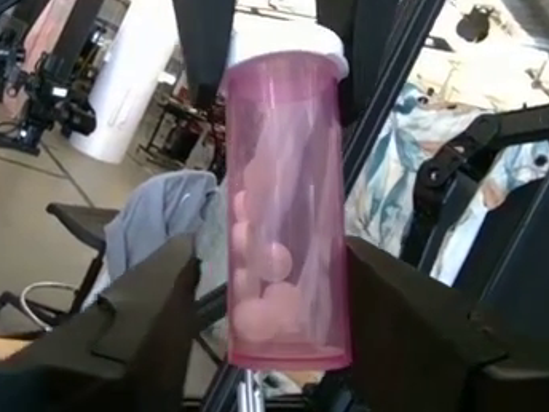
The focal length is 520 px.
Q1. Distance and direction, both horizontal and vertical, from the gripper's aim to the white cap? Answer in a sentence.
A1. I'd say 0.3 centimeters to the left and 4.5 centimeters up.

Q2. For the magenta medicine bottle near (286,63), what's the left/right correction for the gripper? Tell me briefly.
A2. Estimate: 0.2 centimeters to the right.

Q3. What's the range from the camera to the magenta medicine bottle? Tell me briefly.
A3. 10.6 centimeters from the camera.

Q4. What is the remaining forward travel for the fingers to reach the white cap? Tell me briefly.
A4. About 1.5 centimeters along the axis.

